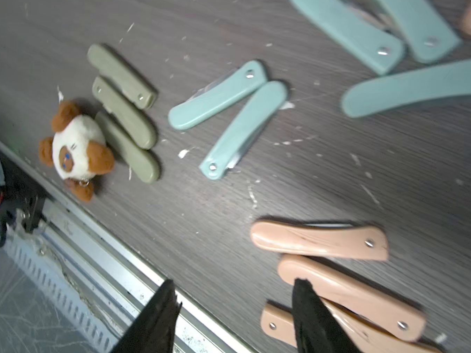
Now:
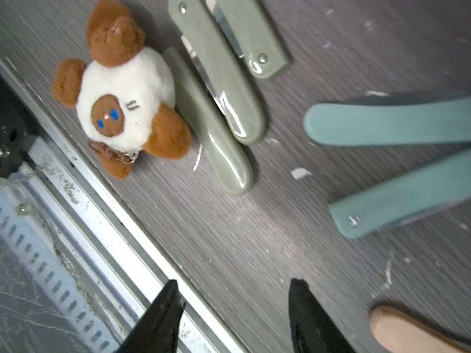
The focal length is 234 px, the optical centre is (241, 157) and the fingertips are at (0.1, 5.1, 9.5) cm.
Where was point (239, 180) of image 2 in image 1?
[150, 172]
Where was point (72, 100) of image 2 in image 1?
[50, 159]
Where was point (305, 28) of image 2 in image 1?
[158, 72]
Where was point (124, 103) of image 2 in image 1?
[70, 147]
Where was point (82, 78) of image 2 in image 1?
[52, 145]
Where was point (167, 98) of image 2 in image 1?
[93, 137]
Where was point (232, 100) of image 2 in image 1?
[132, 126]
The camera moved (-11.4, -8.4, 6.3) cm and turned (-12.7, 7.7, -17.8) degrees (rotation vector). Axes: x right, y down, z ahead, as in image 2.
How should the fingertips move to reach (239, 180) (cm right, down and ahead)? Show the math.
Match in image 1: (150, 172)
Lens distortion: small
Corrected for the turn = (150, 172) rotated by (12.7, -7.7, 17.8) degrees = (117, 83)
Disparity in x = 117 - 239 = -122 px
Pixels from centre = 117 - 241 = -124 px
Depth = (focal length × move right - pixels from centre × move ahead) / disparity = (234 × (-11.4) - (-124) × 6.3) / (-122) = (-2667.6 - (-781.2)) / (-122) = -1886.4 / (-122) = 15.5 cm
Right of the camera = (x - centre x) × depth / focal length = (239 - 241) × 15.5 / 234 = -0.1 cm
Down from the camera = (y - centre y) × depth / focal length = (180 - 157) × 15.5 / 234 = 1.5 cm
Offset = (right, down, depth) - fingertips = (-0.1, 1.5, 15.5) - (0.1, 5.1, 9.5) = (-0.2, -3.6, 6.0) cm
Would closing now pinch that exact spot? no
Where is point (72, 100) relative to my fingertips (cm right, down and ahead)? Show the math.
Match in image 1: (50, 159)
Lens distortion: small
Corrected for the turn = (50, 159) rotated by (12.7, -7.7, 17.8) degrees = (-3, 27)
Disparity in x = -3 - 72 = -75 px
Pixels from centre = -3 - 241 = -244 px
Depth = (focal length × move right - pixels from centre × move ahead) / disparity = (234 × (-11.4) - (-244) × 6.3) / (-75) = (-2667.6 - (-1537.2)) / (-75) = -1130.4 / (-75) = 15.1 cm
Right of the camera ≈ -10.9 cm
Down from the camera ≈ -3.4 cm
Offset = (right, down, depth) - fingertips = (-10.9, -3.4, 15.1) - (0.1, 5.1, 9.5) = (-11.0, -8.5, 5.6) cm
Would closing now pinch that exact spot? no
